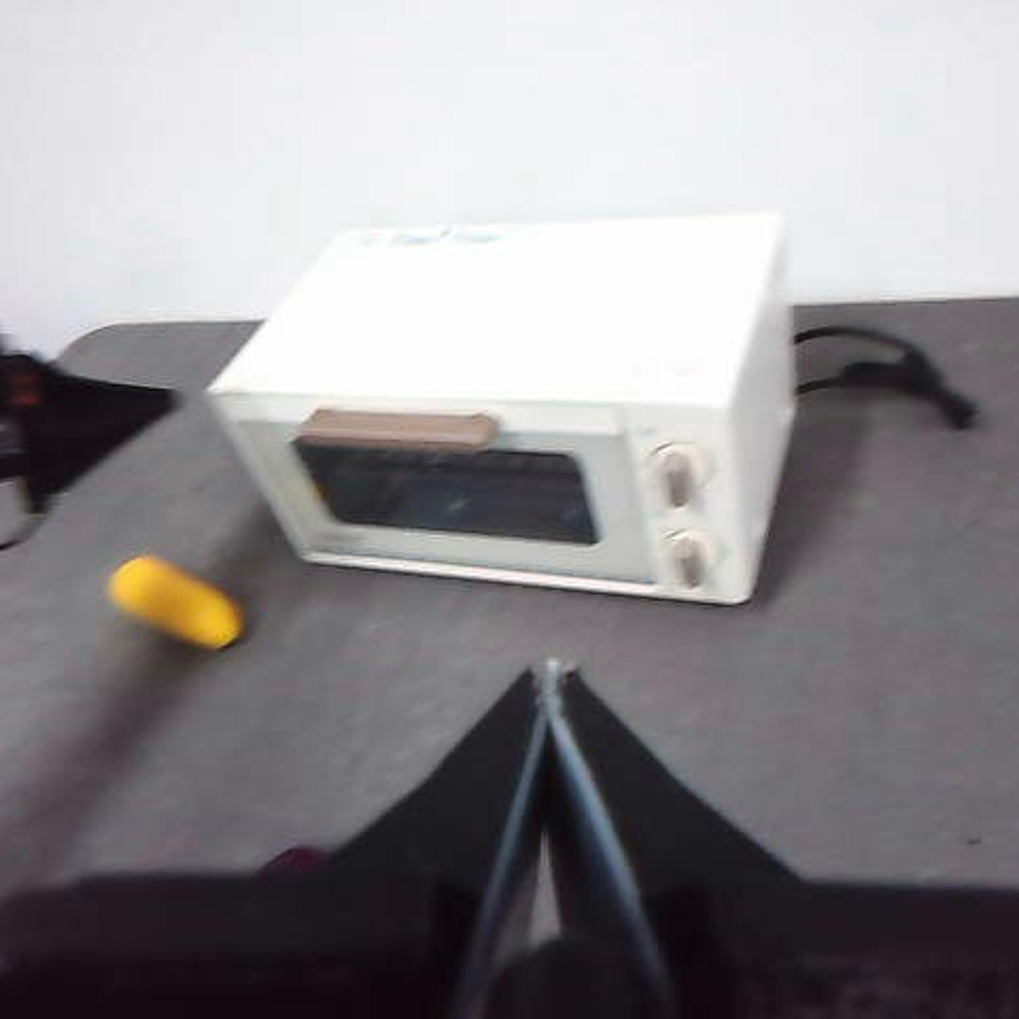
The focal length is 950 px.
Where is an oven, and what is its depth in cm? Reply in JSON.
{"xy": [540, 319], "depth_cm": 62.9}
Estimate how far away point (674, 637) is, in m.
0.68
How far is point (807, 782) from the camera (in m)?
0.58
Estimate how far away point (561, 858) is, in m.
0.11
